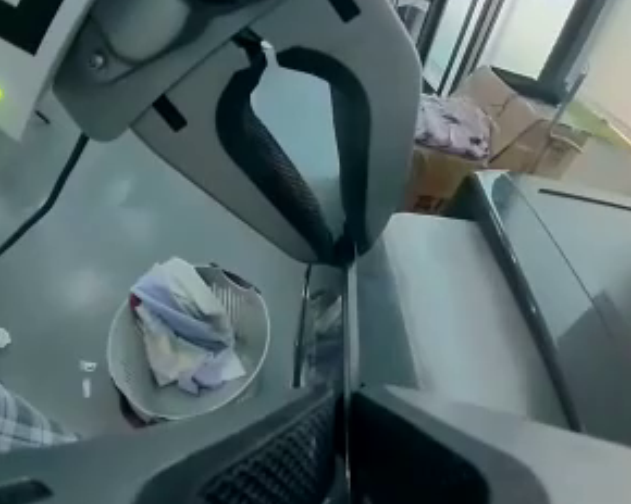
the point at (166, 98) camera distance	101 mm
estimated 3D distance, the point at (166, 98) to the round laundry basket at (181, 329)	843 mm
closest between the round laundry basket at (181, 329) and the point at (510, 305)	the point at (510, 305)
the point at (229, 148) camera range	119 mm
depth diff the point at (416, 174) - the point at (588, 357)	956 mm
